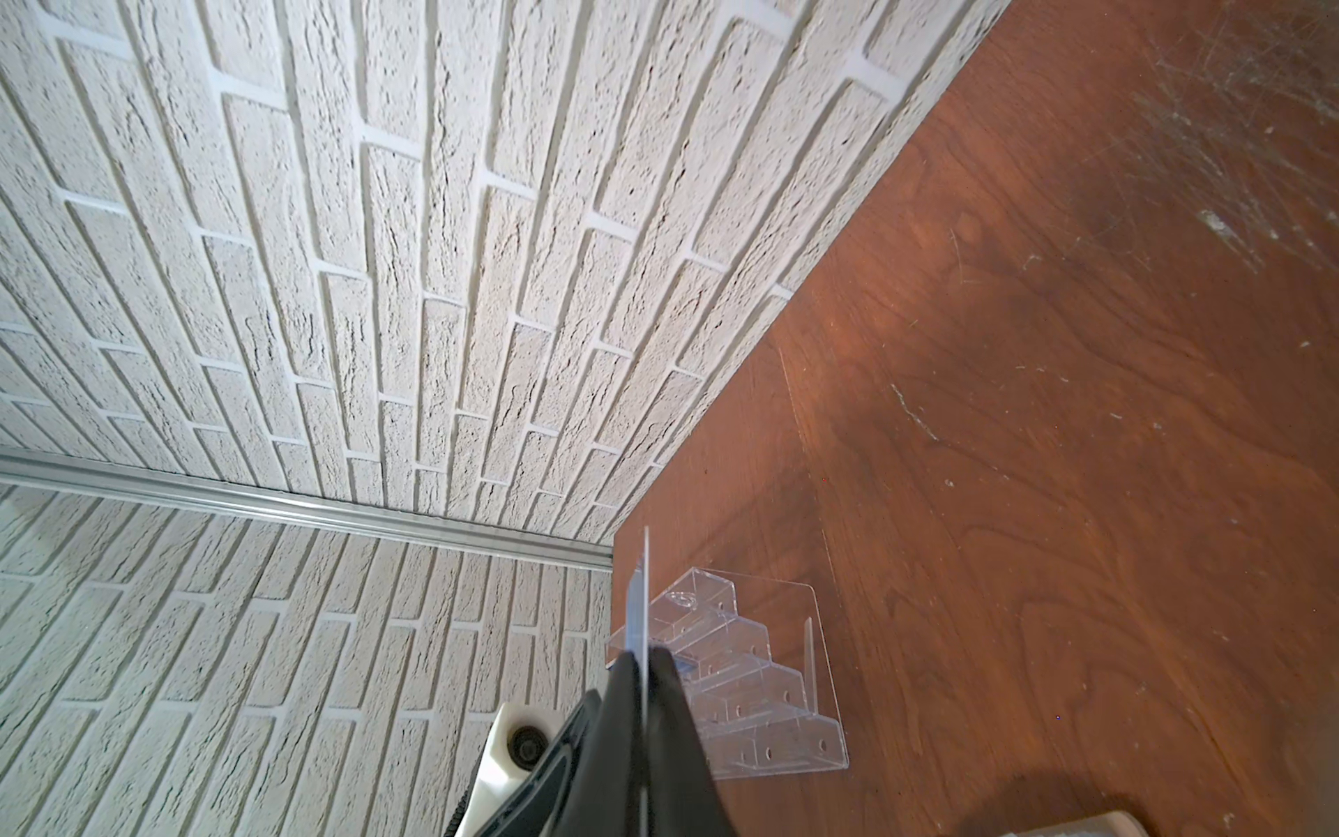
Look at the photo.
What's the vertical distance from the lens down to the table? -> 24.1 cm.
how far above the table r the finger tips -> 20.2 cm.
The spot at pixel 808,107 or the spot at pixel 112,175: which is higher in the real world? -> The spot at pixel 112,175.
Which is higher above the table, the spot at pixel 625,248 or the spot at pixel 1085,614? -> The spot at pixel 625,248.
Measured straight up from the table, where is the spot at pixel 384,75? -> 36.5 cm.
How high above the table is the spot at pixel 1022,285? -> 0.0 cm.
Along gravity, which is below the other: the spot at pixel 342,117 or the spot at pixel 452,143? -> The spot at pixel 452,143.
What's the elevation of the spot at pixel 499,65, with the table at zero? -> 28.9 cm.
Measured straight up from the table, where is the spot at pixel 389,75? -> 36.1 cm.
